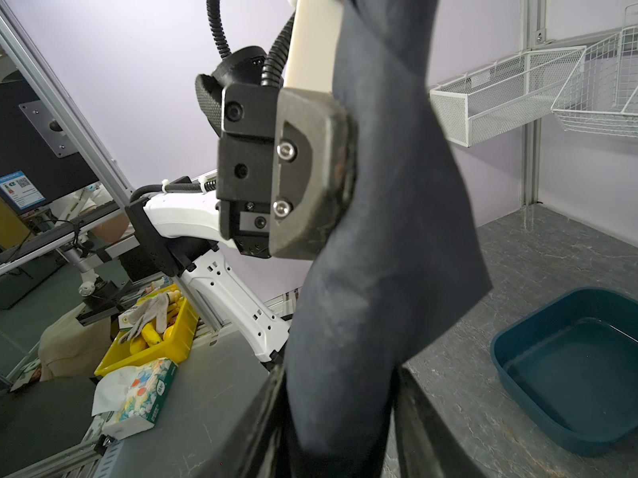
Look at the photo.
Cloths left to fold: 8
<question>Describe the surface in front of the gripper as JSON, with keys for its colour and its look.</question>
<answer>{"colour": "grey", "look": "stone-like with pale streaks"}</answer>
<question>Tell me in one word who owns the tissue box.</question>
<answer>Unknown</answer>
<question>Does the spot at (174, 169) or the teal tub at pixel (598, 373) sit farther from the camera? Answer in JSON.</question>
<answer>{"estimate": "spot at (174, 169)"}</answer>
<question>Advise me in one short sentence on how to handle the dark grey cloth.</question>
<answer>Grip it firmly by a fold and keep its loose end from snagging on the robot arm.</answer>
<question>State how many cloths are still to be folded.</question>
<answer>8 cloths left</answer>
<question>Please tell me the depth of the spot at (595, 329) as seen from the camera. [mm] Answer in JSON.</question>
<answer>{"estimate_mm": 432}</answer>
